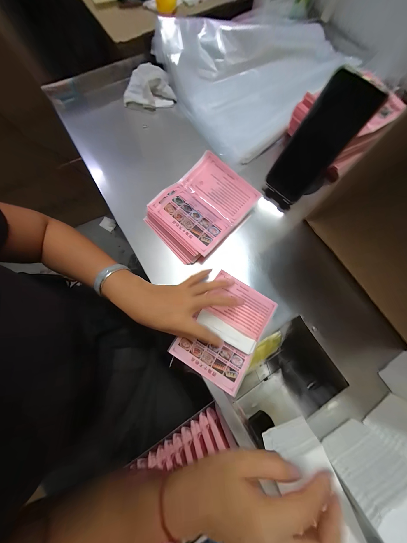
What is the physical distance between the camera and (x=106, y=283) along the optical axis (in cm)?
25.5

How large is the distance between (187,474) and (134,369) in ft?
0.728

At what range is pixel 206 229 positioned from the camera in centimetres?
30.1

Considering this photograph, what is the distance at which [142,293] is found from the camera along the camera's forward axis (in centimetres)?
25.1

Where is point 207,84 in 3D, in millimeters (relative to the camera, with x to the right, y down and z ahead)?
(9, -435, 406)

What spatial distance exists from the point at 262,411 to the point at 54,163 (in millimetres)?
1145

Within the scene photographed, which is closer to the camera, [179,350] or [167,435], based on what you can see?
[179,350]

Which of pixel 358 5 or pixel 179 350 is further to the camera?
pixel 358 5

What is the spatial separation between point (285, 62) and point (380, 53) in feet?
0.592

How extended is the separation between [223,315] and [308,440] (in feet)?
0.599

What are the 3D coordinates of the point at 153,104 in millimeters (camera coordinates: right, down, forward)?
(-113, -375, 392)

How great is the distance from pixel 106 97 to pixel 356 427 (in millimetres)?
796

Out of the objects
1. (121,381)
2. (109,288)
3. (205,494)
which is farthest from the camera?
(121,381)

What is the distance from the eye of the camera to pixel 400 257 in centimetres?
51.0

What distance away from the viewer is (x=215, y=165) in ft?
1.090

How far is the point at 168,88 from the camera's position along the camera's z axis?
0.395 meters

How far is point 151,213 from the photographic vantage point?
0.310 meters

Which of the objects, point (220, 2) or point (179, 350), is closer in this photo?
point (179, 350)

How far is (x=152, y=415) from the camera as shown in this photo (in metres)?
0.361

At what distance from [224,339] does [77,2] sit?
32.98 inches

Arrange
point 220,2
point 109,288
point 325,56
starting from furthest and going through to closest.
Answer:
point 325,56
point 220,2
point 109,288

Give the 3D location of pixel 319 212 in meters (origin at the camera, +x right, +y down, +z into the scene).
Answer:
(0.217, -0.110, 0.325)

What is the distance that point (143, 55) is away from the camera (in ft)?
1.298
